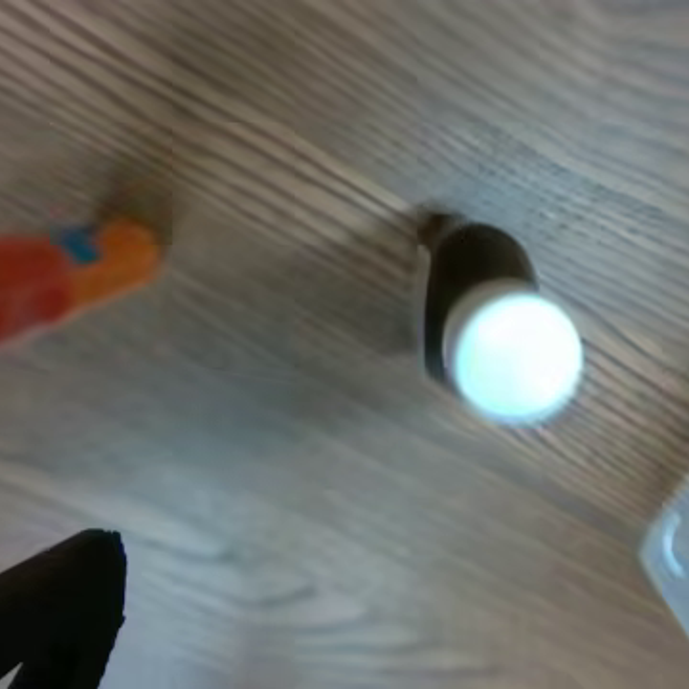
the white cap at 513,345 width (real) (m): 0.032
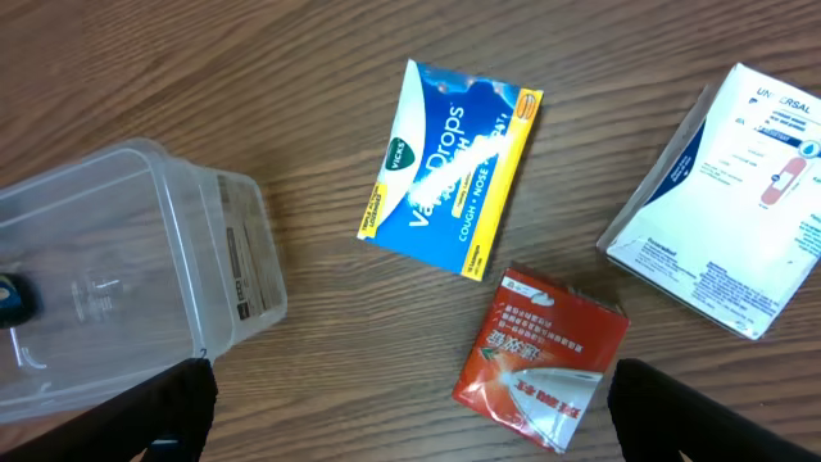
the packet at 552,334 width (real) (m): 0.066
